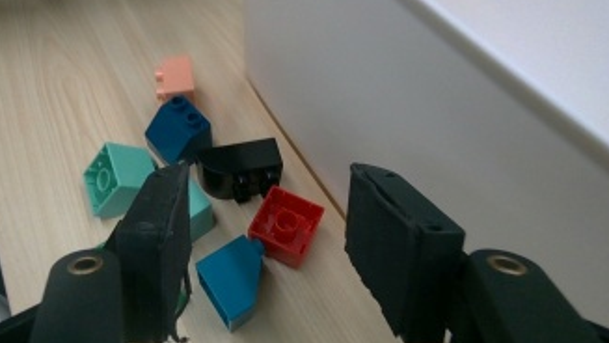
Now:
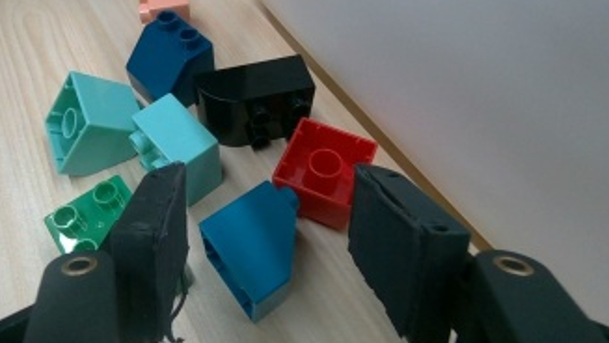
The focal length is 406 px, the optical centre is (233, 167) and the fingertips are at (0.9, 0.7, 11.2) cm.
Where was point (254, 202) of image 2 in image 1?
[234, 249]
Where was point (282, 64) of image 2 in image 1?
[261, 144]
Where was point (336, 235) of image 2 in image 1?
[293, 271]
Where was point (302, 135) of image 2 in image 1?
[271, 199]
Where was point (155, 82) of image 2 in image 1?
[166, 148]
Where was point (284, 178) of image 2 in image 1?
[256, 231]
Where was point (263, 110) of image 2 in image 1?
[244, 180]
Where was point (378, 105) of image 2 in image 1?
[328, 180]
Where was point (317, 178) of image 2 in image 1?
[280, 232]
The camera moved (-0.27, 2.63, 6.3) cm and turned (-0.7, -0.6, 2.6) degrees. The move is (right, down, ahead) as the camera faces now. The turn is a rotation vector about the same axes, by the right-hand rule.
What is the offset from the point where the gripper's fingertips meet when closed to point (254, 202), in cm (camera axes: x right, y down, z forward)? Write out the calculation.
In image 1: (234, 249)
Lens distortion: small
Corrected for the turn = (234, 249) rotated by (0.7, 0.6, -2.6) degrees = (242, 244)
Disparity in y = 244 - 202 = 42 px
Pixels from centre = 244 - 167 = 77 px
Depth = (focal length · move down - pixels from centre · move ahead) / disparity = (406 · 2.63 - 77 · 6.3) / 42 = (1067.78 - 485.1) / 42 = 582.68 / 42 = 13.9 cm
Right of the camera = (x - centre x) · depth / focal length = (254 - 233) · 13.9 / 406 = 0.7 cm
Down from the camera = (y - centre y) · depth / focal length = (202 - 167) · 13.9 / 406 = 1.2 cm
Offset = (right, down, depth) - fingertips = (0.7, 1.2, 13.9) - (0.9, 0.7, 11.2) = (-0.2, 0.5, 2.7) cm
Between the fingers? no
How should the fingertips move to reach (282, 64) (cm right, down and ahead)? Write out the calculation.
In image 1: (261, 144)
Lens distortion: small
Corrected for the turn = (261, 144) rotated by (0.7, 0.6, -2.6) degrees = (264, 138)
Disparity in y = 138 - 64 = 74 px
Pixels from centre = 138 - 167 = -29 px
Depth = (focal length · move down - pixels from centre · move ahead) / disparity = (406 · 2.63 - (-29) · 6.3) / 74 = (1067.78 - (-182.7)) / 74 = 1250.48 / 74 = 16.9 cm
Right of the camera = (x - centre x) · depth / focal length = (282 - 233) · 16.9 / 406 = 2.0 cm
Down from the camera = (y - centre y) · depth / focal length = (64 - 167) · 16.9 / 406 = -4.3 cm
Offset = (right, down, depth) - fingertips = (2.0, -4.3, 16.9) - (0.9, 0.7, 11.2) = (1.1, -5.0, 5.7) cm
Between the fingers? no
